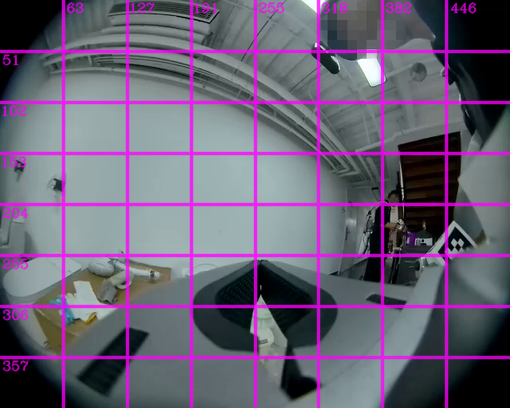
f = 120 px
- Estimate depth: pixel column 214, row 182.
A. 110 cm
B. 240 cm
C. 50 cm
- A. 110 cm
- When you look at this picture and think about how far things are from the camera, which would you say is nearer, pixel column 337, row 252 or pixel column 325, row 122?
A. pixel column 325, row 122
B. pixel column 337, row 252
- A. pixel column 325, row 122
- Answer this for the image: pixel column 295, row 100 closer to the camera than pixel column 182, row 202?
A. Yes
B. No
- B. No
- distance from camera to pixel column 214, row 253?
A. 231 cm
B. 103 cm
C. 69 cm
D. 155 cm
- B. 103 cm
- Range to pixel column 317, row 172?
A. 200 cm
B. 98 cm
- A. 200 cm
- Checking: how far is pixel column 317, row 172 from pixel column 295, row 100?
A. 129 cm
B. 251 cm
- A. 129 cm
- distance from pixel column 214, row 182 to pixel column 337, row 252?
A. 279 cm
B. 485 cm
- A. 279 cm
